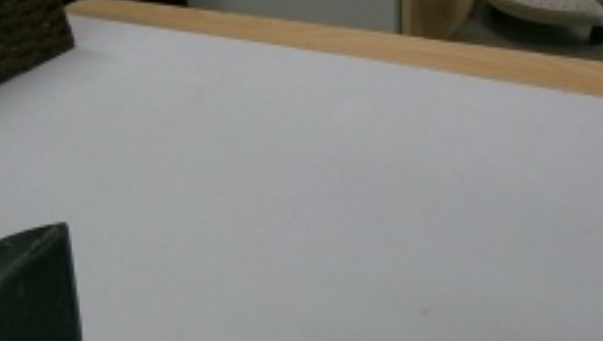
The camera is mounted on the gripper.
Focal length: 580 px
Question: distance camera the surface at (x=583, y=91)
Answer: Around 42.9 cm.

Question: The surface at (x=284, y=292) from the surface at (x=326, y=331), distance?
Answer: Around 3.2 cm.

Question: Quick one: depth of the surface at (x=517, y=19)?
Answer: Around 195.4 cm.

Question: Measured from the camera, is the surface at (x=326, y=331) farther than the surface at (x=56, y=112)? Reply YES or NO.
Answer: NO.

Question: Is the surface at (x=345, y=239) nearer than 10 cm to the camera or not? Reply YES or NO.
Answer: NO.

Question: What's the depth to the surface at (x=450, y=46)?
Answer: Around 51.5 cm.

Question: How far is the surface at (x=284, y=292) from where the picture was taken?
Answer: Around 27.2 cm.

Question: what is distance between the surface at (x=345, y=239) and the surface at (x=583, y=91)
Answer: Around 24.6 cm.

